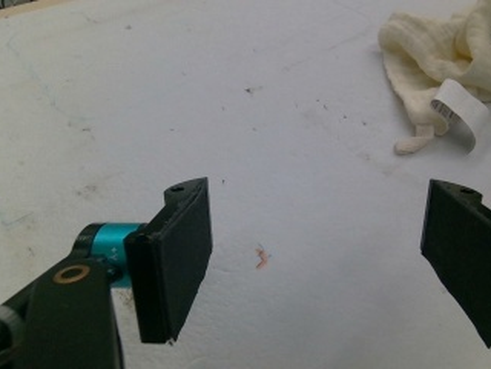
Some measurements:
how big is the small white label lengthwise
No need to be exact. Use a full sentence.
Taking its longest dimension, the small white label measures about 4 cm.
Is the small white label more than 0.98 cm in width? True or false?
True
